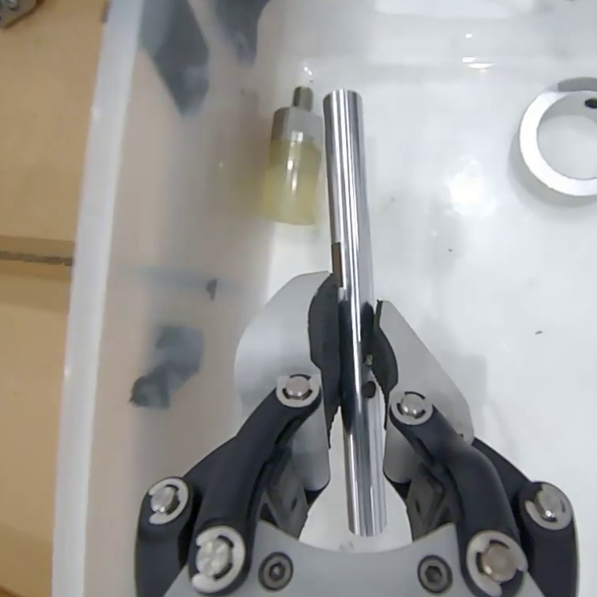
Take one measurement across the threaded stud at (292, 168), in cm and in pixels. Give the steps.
Real span: about 6.9 cm
Edges: (286, 224), (303, 87)
Span in the image = sqrt((303 - 286)^2 + (224 - 87)^2) = 138 px
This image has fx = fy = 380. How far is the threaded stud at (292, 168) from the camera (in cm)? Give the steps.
Distance from the camera = focal length * real span / span in the image = 380 * 6.9 / 138 = 19.0 cm
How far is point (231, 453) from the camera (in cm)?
7.7
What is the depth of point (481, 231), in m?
0.166
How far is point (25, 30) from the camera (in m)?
0.222
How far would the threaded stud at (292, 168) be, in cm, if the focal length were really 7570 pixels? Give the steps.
Distance from the camera = focal length * real span / span in the image = 7570 * 6.9 / 138 = 378.5 cm
